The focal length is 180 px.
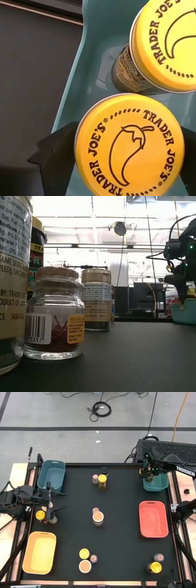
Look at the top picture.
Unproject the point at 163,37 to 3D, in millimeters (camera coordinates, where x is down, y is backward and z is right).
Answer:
(-24, -68, 26)

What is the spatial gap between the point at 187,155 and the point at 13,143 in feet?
0.52

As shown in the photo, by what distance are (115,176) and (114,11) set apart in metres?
0.11

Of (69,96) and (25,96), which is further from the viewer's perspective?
(25,96)

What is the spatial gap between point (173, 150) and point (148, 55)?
0.04 m

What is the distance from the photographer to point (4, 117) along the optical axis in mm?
178

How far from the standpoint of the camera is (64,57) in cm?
18.0

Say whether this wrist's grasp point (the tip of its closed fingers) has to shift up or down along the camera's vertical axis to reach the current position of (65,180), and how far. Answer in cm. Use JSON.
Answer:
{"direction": "down", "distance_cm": 2.0}

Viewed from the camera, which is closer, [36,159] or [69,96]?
[36,159]

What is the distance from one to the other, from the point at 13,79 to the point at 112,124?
0.14m

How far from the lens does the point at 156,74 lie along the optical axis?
0.07 metres

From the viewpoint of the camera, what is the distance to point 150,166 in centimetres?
7.0

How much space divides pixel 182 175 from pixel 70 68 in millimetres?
136

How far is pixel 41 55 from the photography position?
0.18 m

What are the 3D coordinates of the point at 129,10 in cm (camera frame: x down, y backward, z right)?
(-6.5, -12.9, 2.4)

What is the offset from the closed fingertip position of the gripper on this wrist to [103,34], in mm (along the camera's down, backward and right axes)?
(-74, -43, -12)

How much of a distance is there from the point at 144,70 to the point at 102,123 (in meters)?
0.03

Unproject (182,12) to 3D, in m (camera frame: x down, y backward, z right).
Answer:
(-0.034, -0.068, 0.034)

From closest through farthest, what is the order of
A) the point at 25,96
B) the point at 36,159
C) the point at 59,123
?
the point at 36,159
the point at 59,123
the point at 25,96

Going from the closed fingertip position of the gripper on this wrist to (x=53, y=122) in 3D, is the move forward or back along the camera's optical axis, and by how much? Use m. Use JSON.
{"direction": "forward", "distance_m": 0.072}

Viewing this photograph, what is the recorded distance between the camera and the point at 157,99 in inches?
7.07

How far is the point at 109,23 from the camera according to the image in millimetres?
141

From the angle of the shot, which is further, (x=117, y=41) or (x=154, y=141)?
(x=117, y=41)

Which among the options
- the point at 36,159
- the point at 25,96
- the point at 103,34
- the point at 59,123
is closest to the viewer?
the point at 36,159

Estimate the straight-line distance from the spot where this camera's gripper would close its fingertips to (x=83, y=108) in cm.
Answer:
7.3

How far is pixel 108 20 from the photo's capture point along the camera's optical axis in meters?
0.14

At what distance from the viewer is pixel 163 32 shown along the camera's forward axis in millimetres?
68
